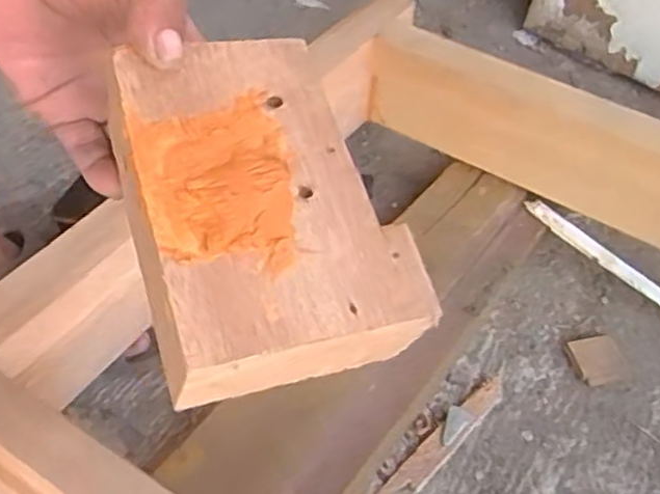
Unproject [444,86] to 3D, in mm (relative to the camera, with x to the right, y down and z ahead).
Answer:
(120, -168, 753)

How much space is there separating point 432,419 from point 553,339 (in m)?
0.159

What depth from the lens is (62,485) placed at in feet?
1.334

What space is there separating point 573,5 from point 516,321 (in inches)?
18.50

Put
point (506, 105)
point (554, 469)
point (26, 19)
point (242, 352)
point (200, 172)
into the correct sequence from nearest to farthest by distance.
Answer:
point (242, 352), point (200, 172), point (26, 19), point (554, 469), point (506, 105)

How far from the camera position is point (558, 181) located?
718 millimetres

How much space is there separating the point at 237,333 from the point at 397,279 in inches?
2.86

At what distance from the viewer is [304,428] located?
1.811ft

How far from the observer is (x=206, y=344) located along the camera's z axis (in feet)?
0.853

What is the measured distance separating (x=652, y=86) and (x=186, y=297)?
875 mm

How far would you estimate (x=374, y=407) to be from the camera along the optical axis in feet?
1.860

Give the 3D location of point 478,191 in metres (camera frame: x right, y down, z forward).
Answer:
(0.152, -0.057, 0.736)

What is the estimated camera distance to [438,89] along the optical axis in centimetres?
75.6

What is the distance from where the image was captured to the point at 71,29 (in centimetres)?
35.1

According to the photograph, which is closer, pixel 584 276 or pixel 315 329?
pixel 315 329

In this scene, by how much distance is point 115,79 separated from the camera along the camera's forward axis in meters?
0.303

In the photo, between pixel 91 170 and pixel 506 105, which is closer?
pixel 91 170

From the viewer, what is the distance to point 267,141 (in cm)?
30.8

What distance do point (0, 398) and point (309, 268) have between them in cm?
25.9

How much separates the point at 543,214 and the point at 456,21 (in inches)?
16.17

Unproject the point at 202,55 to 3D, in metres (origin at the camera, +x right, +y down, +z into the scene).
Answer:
(-0.057, -0.086, 0.321)

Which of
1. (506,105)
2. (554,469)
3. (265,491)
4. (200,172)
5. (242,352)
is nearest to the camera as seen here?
(242,352)

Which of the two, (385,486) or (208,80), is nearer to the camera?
(208,80)
